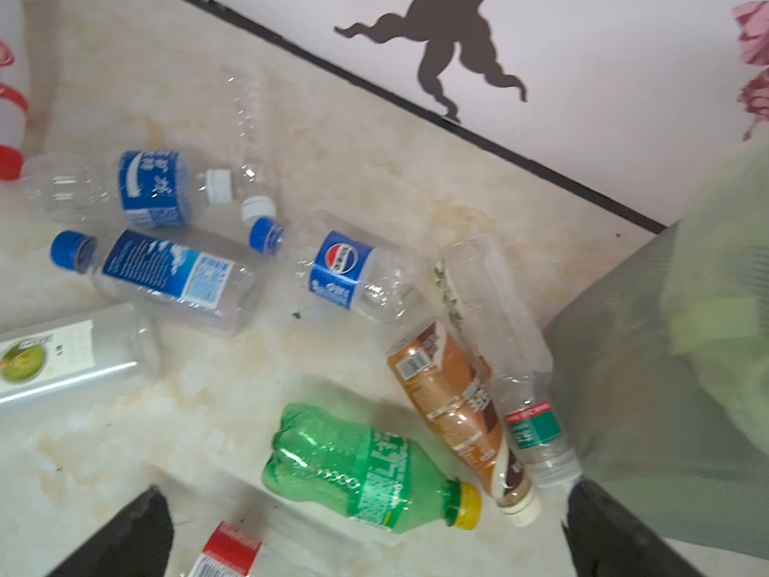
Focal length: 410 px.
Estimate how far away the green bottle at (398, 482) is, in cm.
29.9
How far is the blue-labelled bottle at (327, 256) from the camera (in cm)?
37.4
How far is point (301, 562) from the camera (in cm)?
30.9
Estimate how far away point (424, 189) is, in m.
0.476
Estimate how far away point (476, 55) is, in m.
0.490
